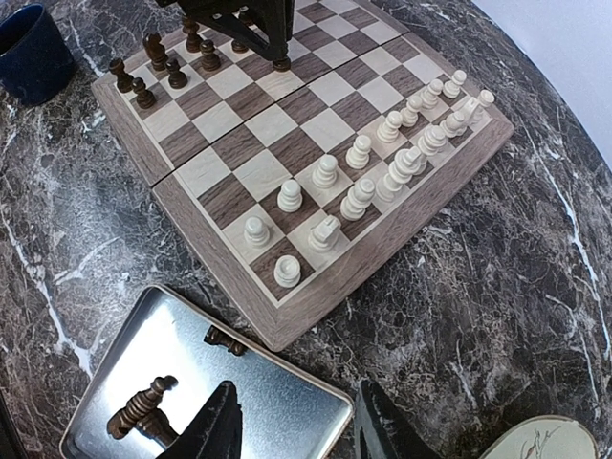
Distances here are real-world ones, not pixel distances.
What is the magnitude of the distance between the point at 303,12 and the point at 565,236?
1.136 ft

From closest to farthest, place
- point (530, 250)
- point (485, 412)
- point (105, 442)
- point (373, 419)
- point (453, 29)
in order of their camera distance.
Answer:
point (373, 419) < point (105, 442) < point (485, 412) < point (530, 250) < point (453, 29)

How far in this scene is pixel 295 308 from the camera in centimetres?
20.1

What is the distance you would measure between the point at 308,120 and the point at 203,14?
0.361 ft

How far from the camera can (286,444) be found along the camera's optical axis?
19.5 centimetres

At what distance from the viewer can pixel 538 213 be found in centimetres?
25.7

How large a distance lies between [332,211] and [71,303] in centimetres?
21.6

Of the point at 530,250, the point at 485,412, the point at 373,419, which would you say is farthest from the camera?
the point at 530,250

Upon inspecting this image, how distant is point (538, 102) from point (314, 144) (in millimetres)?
301

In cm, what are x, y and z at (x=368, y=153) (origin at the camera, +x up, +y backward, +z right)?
(5.2, -21.6, 4.9)

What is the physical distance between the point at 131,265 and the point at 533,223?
1.151 feet

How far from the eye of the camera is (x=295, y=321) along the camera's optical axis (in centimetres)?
19.8

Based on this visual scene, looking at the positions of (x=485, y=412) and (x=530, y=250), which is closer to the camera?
(x=485, y=412)

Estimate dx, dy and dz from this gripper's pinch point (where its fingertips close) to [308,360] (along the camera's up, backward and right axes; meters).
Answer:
(-0.038, -0.121, 0.007)

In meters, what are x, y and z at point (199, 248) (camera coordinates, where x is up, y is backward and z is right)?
(-0.012, -0.208, -0.064)

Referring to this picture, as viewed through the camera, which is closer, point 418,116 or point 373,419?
point 373,419

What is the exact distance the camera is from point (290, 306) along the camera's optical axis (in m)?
0.201

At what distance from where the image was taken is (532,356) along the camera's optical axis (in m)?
0.219

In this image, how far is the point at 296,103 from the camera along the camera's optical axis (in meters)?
0.243

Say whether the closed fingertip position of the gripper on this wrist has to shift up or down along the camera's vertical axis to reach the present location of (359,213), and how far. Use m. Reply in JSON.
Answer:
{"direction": "up", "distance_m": 0.063}

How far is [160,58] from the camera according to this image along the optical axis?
23.9 centimetres

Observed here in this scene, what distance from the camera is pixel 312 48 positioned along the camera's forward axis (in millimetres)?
263

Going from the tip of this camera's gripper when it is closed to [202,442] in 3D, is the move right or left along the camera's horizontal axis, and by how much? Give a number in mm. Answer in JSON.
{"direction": "left", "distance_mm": 22}

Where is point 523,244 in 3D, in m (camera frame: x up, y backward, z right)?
(-0.013, -0.247, 0.204)

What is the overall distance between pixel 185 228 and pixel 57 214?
0.449 feet

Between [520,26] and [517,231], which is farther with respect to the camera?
[520,26]

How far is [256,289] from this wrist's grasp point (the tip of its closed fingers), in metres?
0.113
